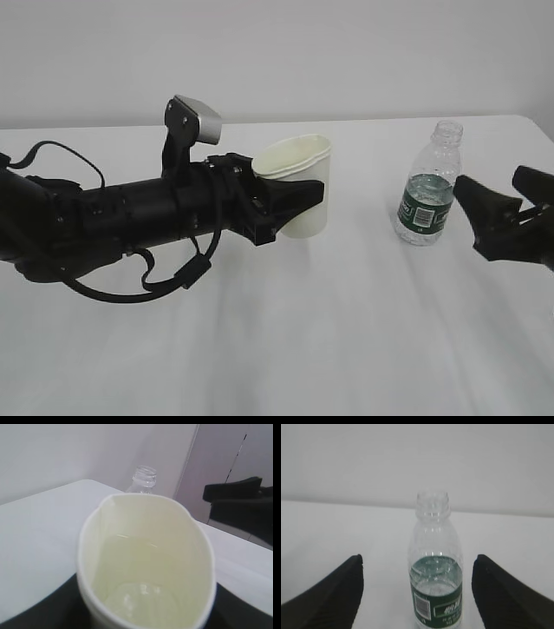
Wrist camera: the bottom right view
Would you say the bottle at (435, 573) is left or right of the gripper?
right
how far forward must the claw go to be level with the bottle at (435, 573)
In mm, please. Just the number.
65
